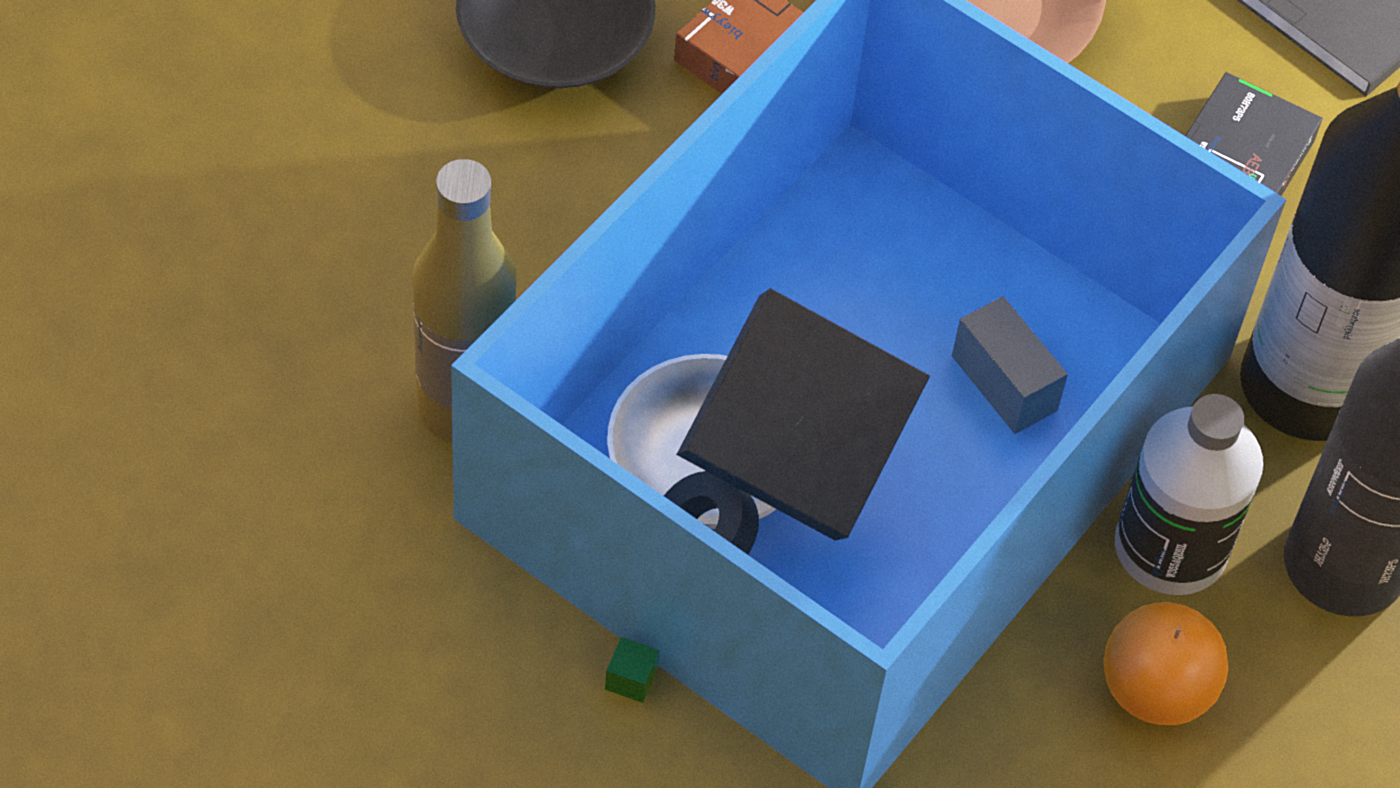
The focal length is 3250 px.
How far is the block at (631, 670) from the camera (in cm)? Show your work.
True size ≈ 3.1 cm
Endpoints: (623, 695), (641, 644)
Size in the image = √((641 - 623)² + (695 - 644)²) = 54 px
Depth = focal length × true size / size in the image = 3250 × 3.1 / 54 = 186.6 cm
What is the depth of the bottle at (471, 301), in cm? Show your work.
True size ≈ 5.8 cm
Endpoints: (413, 301), (515, 301)
Size in the image = 515 - 413 = 102 px
Depth = focal length × true size / size in the image = 3250 × 5.8 / 102 = 184.8 cm
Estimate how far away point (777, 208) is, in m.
2.08
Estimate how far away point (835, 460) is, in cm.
185.9
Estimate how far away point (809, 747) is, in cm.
185.0
